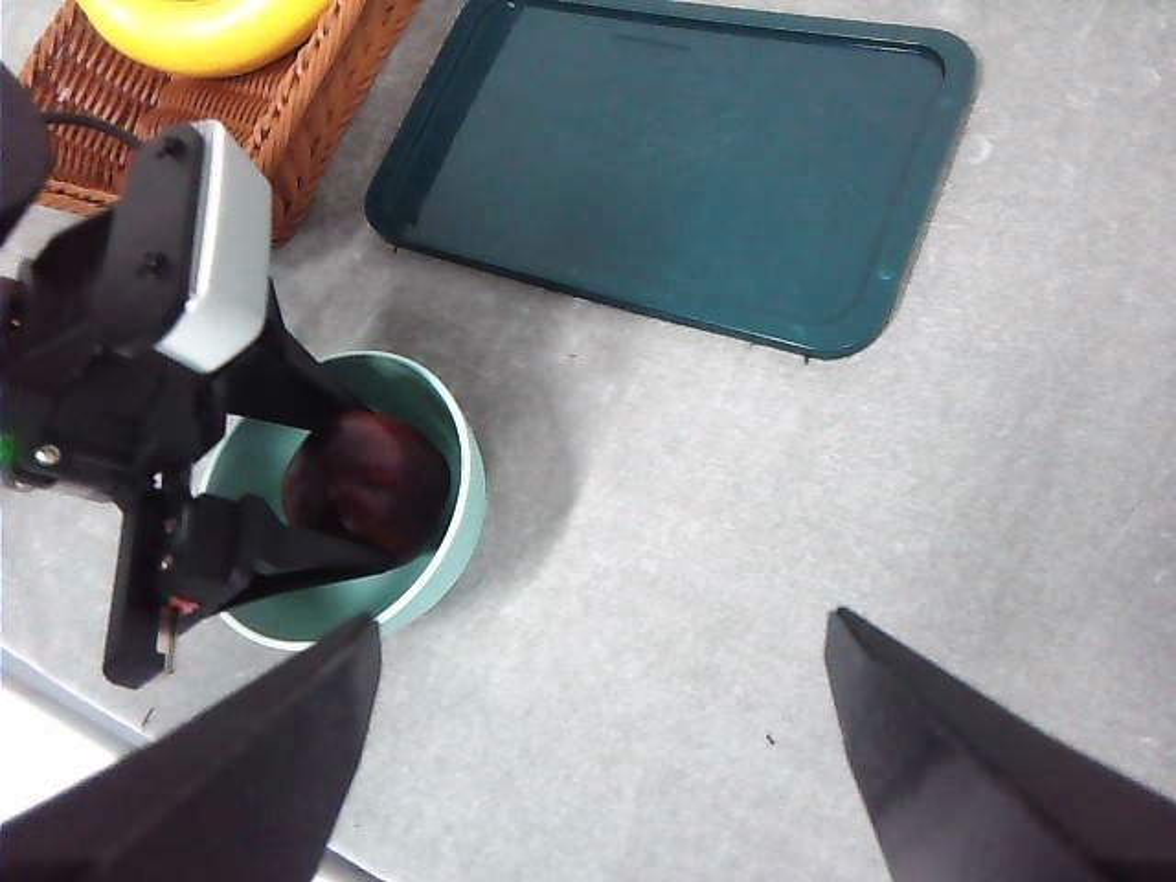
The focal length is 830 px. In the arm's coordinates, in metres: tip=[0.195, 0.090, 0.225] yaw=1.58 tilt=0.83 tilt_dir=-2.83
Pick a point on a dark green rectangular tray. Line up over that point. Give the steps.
Dark green rectangular tray: at (671, 155)
Going straight down, the gripper lands at: (775, 737)
Gap right in the picture ≈ -0.027 m
Gap up in the picture ≈ 0.258 m
Picture right, in the arm's axes = (cos(yaw), sin(yaw)) = (cos(1.58), sin(1.58)) = (-0.009, 1.000)
Picture up, in the arm's axes = (-sin(yaw), cos(yaw)) = (-1.000, -0.009)
Move = gap right × picture right + gap up × picture up = -0.027 × (-0.009, 1.000) + 0.258 × (-1.000, -0.009) = (-0.258, -0.029) m
Target = tip + move = (0.195, 0.090) + (-0.258, -0.029) = (-0.063, 0.061) m
Distance to move = √((-0.258)² + (-0.029)²) = 0.260 m
Lined up already (within 0.02 m)? 0.260 ≥ 0.02, so no
